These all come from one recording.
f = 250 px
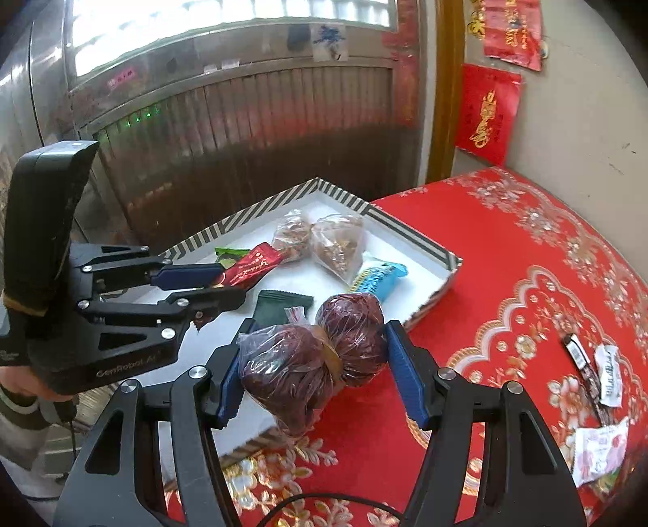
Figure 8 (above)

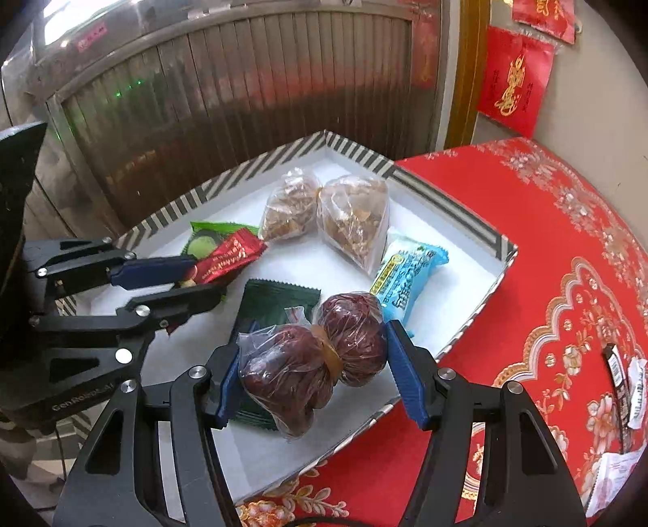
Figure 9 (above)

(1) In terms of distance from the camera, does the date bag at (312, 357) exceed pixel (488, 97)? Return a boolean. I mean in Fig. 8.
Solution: false
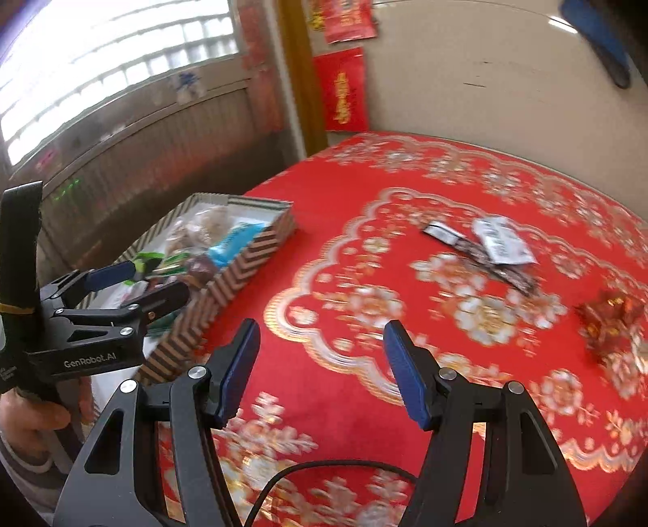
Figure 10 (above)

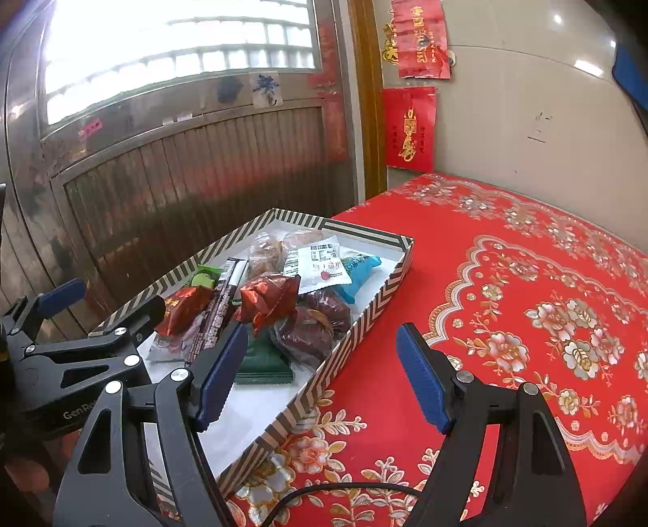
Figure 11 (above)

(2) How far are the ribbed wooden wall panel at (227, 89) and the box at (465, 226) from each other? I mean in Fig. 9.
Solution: The distance is about 35.1 centimeters.
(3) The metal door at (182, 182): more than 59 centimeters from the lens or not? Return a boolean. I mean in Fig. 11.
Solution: false
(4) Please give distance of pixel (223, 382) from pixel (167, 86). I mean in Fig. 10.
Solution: About 59.2 centimeters.
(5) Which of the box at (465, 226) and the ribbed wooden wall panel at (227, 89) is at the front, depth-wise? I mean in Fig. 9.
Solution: It's the box.
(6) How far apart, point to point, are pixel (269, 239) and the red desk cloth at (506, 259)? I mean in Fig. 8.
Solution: That's roughly 30.2 centimeters.
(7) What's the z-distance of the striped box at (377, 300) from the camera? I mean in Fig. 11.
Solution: Around 20.5 centimeters.
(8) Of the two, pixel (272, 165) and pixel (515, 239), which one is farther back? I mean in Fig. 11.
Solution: Pixel (272, 165) is farther.
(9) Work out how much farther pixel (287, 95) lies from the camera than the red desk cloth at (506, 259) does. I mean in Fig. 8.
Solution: Looks like 11.6 centimeters.
